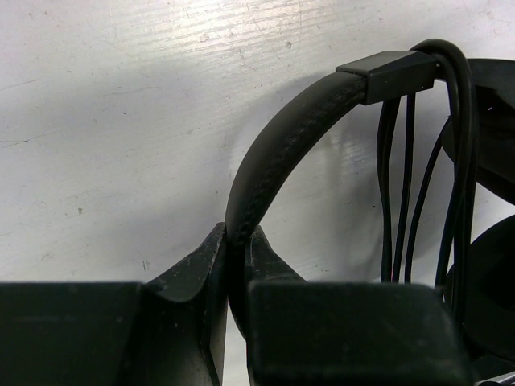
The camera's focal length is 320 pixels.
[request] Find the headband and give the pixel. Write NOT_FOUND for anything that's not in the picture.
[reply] x=278, y=144
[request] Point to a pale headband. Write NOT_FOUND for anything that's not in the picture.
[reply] NOT_FOUND
